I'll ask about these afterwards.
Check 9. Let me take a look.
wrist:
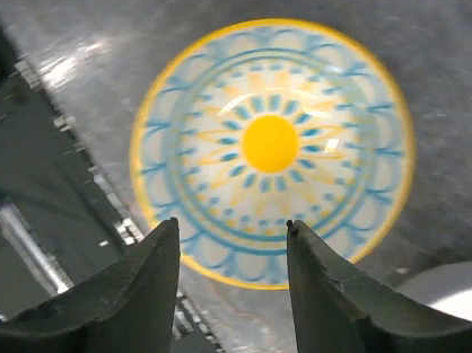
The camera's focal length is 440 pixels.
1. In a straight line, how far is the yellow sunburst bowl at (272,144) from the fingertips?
3.7 in
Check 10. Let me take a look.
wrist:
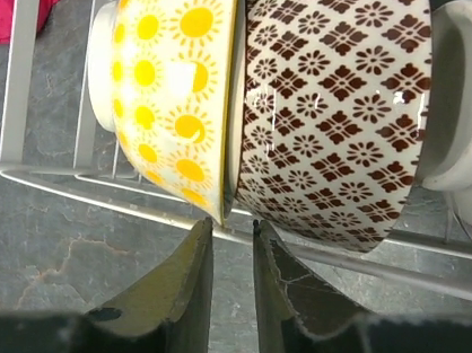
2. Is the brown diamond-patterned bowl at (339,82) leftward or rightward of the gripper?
right
